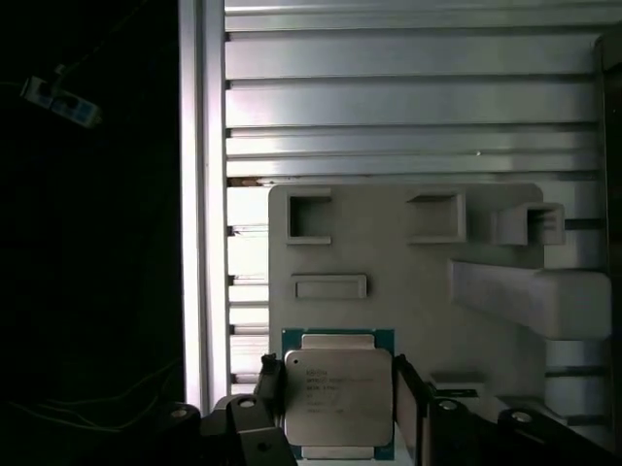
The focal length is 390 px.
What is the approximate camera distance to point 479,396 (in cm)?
27.7

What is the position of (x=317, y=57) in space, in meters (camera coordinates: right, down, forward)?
(0.007, -0.148, 0.311)

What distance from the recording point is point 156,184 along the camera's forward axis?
44.37 inches

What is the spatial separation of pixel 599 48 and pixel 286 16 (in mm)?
248

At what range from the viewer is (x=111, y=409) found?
1139 mm

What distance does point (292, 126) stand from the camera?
0.31 m

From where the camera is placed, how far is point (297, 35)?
311 millimetres

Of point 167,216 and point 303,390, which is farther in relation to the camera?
point 167,216

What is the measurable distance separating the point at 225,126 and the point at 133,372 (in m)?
1.06

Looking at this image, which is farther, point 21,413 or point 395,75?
point 21,413

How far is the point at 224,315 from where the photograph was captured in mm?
309

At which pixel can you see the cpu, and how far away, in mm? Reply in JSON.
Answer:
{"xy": [338, 398], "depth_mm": 149}

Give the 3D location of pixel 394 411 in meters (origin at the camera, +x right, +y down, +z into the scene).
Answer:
(0.034, 0.068, 0.153)

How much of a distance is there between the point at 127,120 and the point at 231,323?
103.1 centimetres

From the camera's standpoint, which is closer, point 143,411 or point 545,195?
point 545,195

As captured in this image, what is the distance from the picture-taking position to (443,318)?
30.2 cm

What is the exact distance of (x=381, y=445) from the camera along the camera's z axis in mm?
149
